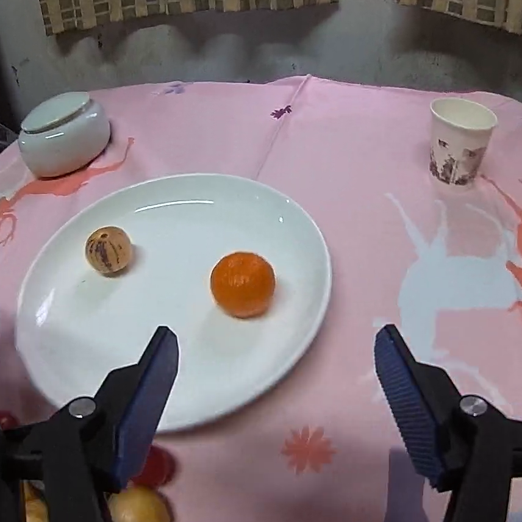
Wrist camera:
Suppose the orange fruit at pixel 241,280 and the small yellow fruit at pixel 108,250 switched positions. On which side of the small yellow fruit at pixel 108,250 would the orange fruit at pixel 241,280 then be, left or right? left
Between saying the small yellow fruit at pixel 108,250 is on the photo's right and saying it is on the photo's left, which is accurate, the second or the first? the second
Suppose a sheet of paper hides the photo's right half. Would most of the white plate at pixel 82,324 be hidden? no
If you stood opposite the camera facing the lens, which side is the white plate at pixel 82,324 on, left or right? right
